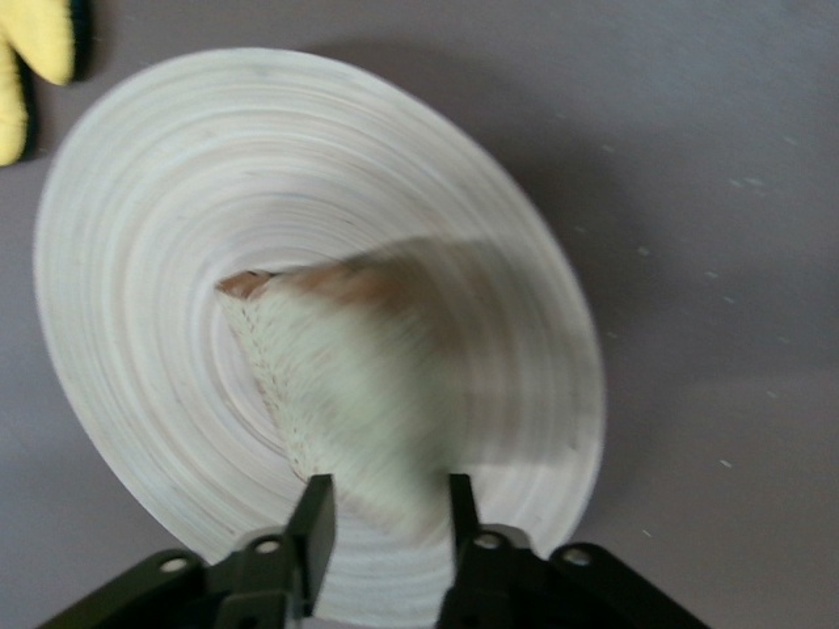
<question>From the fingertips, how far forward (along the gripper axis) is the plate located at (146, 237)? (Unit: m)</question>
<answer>0.109</answer>
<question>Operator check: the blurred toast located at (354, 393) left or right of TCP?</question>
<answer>left</answer>
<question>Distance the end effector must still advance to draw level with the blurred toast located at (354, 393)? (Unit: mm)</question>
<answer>13</answer>
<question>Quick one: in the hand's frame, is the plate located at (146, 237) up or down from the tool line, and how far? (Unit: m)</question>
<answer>up: 0.089</answer>
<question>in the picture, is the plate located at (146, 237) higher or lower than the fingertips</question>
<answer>higher</answer>
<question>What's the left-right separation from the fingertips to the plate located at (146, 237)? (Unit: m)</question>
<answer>left: 0.131</answer>
